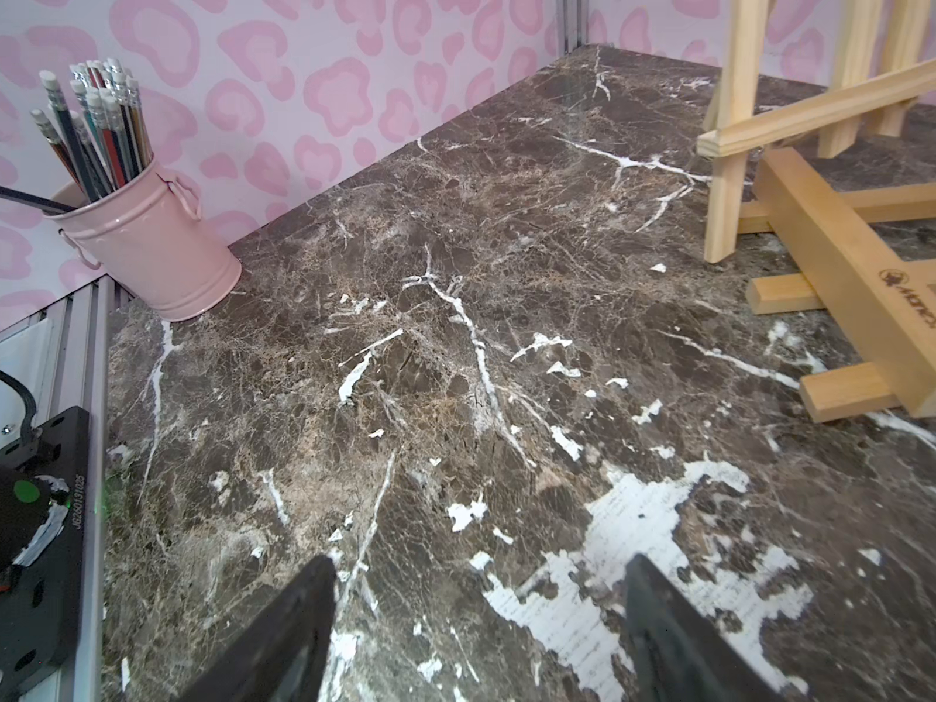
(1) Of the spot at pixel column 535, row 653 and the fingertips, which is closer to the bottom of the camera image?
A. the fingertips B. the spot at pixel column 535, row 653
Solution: B. the spot at pixel column 535, row 653
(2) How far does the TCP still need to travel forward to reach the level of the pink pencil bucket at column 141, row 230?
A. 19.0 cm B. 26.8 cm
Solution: B. 26.8 cm
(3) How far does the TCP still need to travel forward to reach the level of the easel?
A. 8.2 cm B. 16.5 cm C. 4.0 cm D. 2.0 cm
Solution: A. 8.2 cm
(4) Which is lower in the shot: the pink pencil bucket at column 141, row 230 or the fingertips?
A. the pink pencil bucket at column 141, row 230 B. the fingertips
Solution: B. the fingertips
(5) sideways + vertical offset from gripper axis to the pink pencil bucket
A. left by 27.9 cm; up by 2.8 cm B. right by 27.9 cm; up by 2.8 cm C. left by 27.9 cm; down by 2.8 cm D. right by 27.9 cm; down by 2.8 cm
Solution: A. left by 27.9 cm; up by 2.8 cm
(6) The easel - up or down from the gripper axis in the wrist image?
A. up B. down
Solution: A. up
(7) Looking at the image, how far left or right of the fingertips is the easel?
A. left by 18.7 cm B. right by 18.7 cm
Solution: B. right by 18.7 cm
